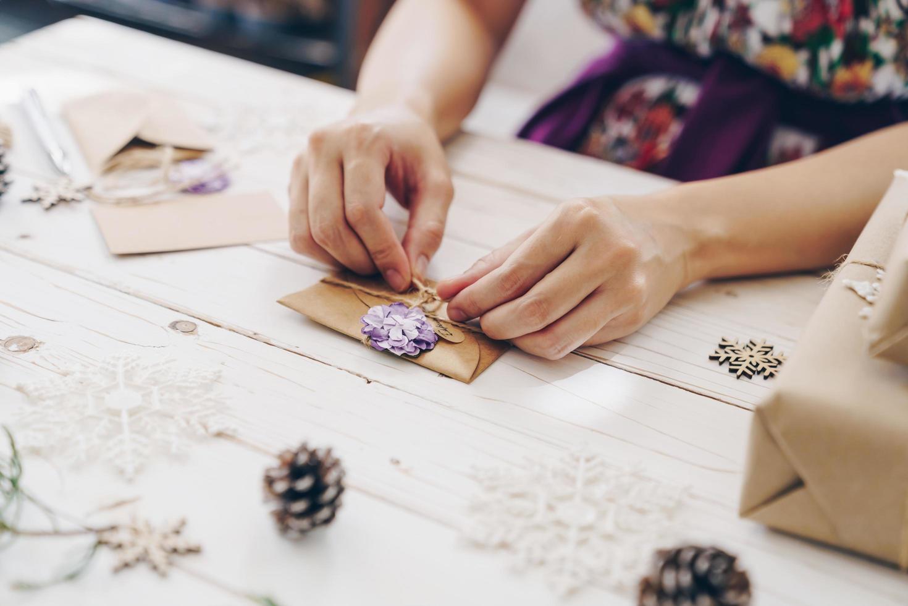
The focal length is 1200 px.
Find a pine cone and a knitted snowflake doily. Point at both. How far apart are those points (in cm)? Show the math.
Pine cone: at (304, 489), depth ~ 48.5 cm
Knitted snowflake doily: at (121, 410), depth ~ 54.4 cm
Gap across the image ~ 9.4 cm
Depth gap = 54.4 - 48.5 = 5.9 cm
Distance = sqrt(gap across the image**2 + depth gap**2) = sqrt(9.4**2 + 5.9**2) = 11.1 cm
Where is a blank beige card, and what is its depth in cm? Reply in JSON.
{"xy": [191, 222], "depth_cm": 69.3}
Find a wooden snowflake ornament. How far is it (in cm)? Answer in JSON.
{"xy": [147, 544], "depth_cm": 48.4}
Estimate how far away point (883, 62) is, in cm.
75.6
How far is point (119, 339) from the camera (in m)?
0.59
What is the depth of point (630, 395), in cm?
58.6
